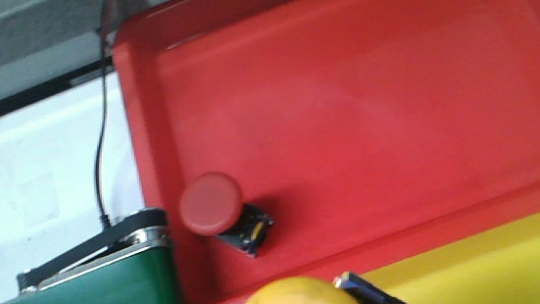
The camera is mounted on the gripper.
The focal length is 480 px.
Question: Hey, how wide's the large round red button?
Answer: around 3.7 cm

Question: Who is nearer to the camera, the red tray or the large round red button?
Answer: the large round red button

